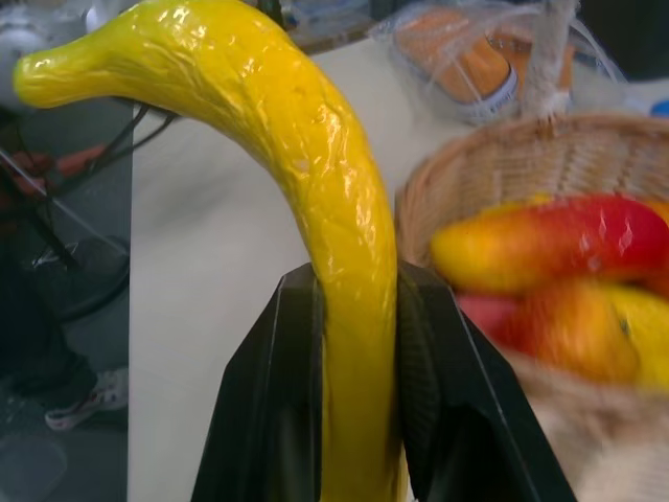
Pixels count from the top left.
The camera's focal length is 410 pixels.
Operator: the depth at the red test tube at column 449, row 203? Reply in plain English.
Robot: I can't tell, because I don't see any red test tube.
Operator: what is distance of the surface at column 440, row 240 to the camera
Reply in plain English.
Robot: 21.7 cm or so.
